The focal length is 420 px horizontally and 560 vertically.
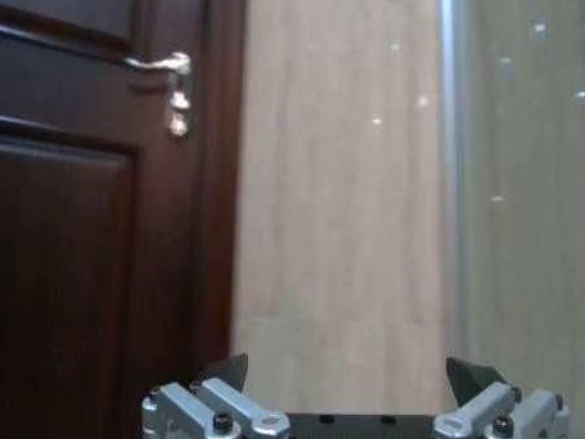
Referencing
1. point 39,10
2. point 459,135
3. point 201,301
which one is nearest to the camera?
point 201,301

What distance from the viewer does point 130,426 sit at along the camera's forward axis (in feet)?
2.732

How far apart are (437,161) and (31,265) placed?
0.899 metres

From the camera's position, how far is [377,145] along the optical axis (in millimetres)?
983

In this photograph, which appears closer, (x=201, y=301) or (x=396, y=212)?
(x=201, y=301)

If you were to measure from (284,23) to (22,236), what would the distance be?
2.017ft

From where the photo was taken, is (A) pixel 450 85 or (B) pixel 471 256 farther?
(A) pixel 450 85

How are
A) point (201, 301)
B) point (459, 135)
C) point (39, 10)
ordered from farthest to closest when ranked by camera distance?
point (459, 135) → point (39, 10) → point (201, 301)

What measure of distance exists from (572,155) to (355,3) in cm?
55.8

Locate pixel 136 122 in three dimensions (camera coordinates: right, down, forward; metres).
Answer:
(-0.324, -0.153, 0.911)

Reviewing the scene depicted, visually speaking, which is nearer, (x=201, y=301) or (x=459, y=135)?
(x=201, y=301)

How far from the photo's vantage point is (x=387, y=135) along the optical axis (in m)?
0.997

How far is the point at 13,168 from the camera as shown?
831mm

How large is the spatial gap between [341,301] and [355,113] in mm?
331

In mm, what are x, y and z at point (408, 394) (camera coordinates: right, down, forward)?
(261, 295, 914)

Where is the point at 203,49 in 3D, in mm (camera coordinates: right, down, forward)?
(-196, -287, 964)

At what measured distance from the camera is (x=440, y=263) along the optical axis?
39.09 inches

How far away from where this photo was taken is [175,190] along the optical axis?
0.916 m

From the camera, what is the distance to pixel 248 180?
0.871 meters

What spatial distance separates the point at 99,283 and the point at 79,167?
0.582ft

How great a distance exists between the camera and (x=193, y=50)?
0.971 m

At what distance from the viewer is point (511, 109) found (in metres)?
0.900

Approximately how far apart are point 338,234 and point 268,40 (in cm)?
35.5
